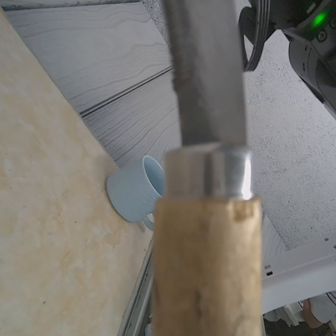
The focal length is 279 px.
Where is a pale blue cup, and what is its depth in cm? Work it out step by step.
Position in the image: (134, 193)
Opposite edges: (126, 220), (144, 155)
Size in the image = sqrt((144 - 126)**2 + (220 - 155)**2) = 67 px
Physical size ~ 11.7 cm
Depth = focal length * physical size / size in the image = 279 * 11.7 / 67 = 48.7 cm
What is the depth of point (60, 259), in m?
0.364
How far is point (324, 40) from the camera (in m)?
0.217
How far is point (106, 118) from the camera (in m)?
0.610
